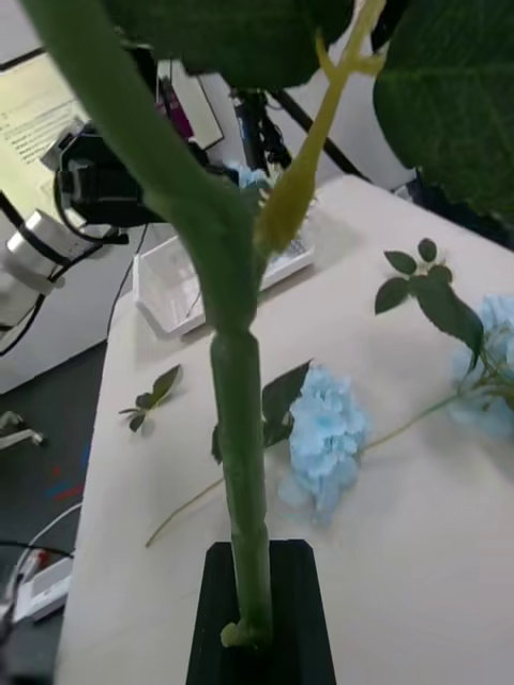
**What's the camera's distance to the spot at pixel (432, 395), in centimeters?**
48.2

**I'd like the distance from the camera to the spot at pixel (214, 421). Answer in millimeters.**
613

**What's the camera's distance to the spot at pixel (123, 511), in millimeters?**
562

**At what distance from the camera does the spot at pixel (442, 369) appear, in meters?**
0.502

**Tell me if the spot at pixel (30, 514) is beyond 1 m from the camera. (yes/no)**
yes

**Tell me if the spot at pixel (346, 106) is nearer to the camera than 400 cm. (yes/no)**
yes

